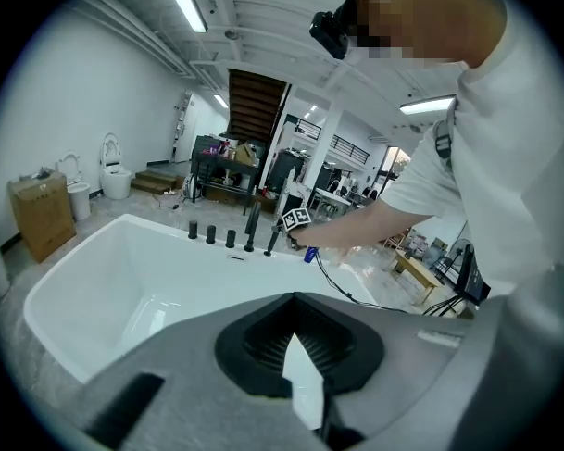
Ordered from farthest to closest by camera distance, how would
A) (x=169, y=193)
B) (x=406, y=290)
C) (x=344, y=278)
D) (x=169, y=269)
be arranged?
1. (x=169, y=193)
2. (x=406, y=290)
3. (x=344, y=278)
4. (x=169, y=269)

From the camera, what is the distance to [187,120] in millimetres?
3153

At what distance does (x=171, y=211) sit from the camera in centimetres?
179.9

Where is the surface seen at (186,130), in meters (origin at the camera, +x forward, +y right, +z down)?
(3.323, -2.919, -2.885)

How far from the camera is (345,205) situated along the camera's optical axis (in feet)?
9.402

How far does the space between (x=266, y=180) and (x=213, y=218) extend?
1.550 meters

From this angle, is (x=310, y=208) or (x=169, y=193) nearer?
(x=169, y=193)

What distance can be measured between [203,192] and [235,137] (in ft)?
5.631

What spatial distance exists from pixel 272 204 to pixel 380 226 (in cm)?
264.3

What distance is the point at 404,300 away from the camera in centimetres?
158.3

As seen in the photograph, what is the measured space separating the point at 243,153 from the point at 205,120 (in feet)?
11.869

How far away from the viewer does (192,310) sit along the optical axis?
36.7 centimetres

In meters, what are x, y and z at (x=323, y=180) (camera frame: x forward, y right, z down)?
(3.108, 0.969, -1.067)

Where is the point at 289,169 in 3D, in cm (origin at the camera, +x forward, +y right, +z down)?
(281.4, 15.0, -118.7)

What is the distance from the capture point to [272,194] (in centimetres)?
290.7

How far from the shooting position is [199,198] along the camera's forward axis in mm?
2511

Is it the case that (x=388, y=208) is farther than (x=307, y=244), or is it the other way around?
(x=307, y=244)

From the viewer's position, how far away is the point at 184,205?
6.888ft

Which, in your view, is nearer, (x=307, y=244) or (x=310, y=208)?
(x=307, y=244)

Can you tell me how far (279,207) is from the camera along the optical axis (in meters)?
2.521

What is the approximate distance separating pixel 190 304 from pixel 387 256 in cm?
400.9

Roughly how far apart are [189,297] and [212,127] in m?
6.706

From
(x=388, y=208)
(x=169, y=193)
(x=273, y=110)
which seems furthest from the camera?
(x=273, y=110)
